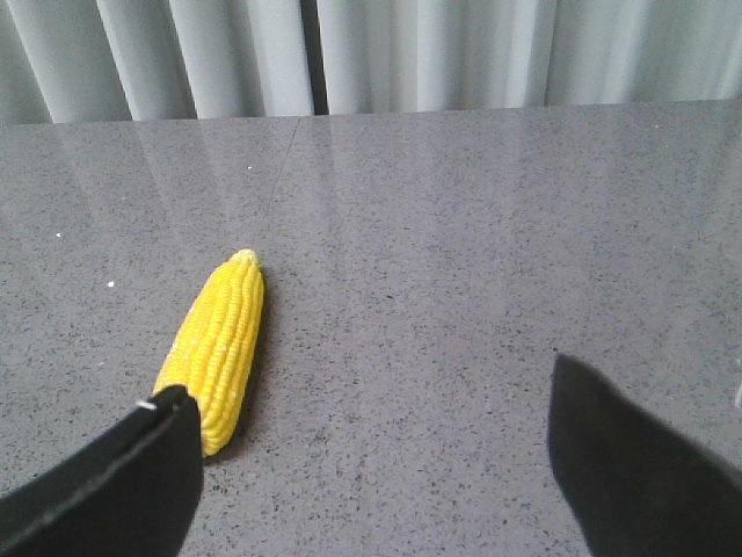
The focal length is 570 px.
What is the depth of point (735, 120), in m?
0.658
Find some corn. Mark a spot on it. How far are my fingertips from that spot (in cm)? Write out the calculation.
Where the fingertips would meet: at (382, 421), depth ≈ 11.7 cm
Corn: at (210, 359), depth ≈ 33.7 cm
Ahead = object depth − fingertip depth = 33.7 − 11.7 = 22.0 cm
Right of the fingertips ≈ -9.6 cm
Down from the fingertips ≈ 2.3 cm
Straight-line distance = √(ahead² + right² + down²) = √(22.0² + (-9.6)² + 2.3²) = 24.1 cm
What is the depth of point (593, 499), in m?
0.099
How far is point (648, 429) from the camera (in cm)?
8.8
